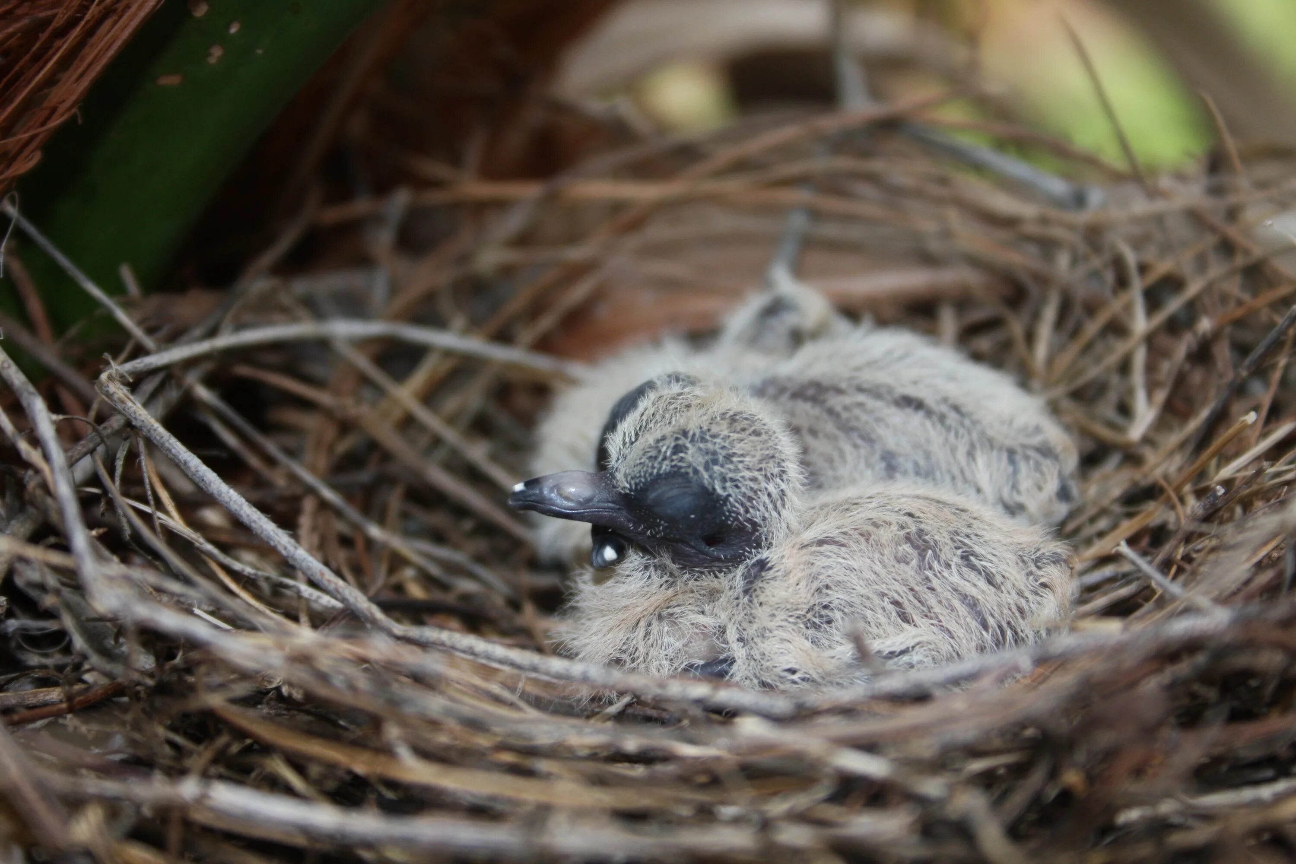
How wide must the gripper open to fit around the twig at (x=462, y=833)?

About 3 millimeters across.

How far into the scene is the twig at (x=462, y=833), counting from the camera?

Its depth is about 131 millimeters.

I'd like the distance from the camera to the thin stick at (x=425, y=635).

Somewhere near 159 millimeters.

